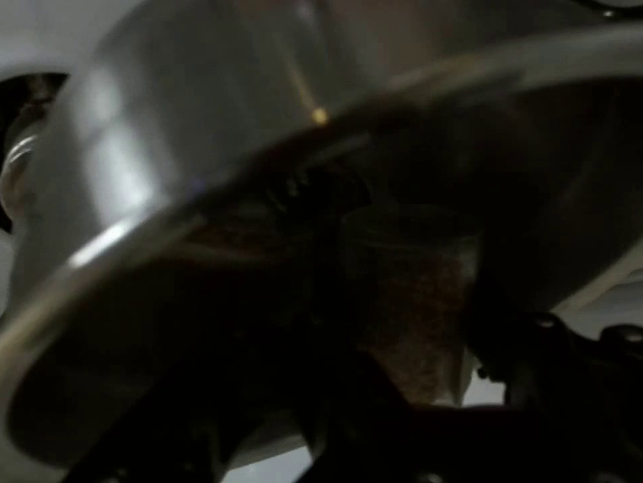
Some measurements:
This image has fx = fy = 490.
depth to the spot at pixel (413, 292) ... 139mm
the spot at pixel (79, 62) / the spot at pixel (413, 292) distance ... 162mm
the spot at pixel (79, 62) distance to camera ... 196mm
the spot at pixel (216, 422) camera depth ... 98mm
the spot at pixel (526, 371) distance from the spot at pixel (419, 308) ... 38mm
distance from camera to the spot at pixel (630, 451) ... 77mm
